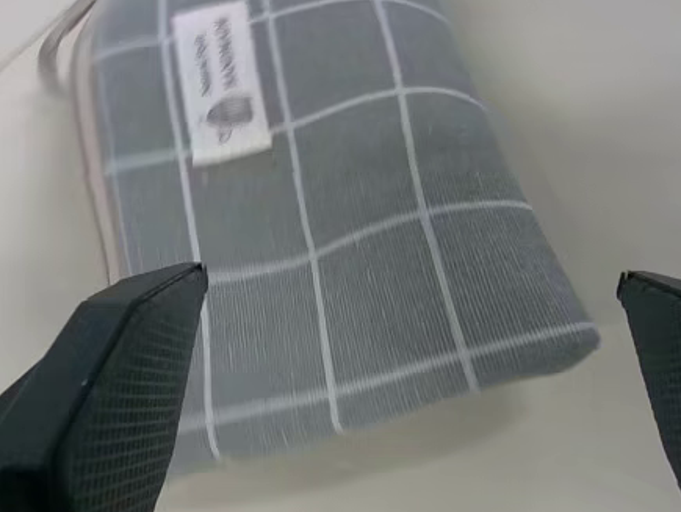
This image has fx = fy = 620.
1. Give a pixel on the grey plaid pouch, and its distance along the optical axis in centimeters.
324,185, 17.6 centimetres
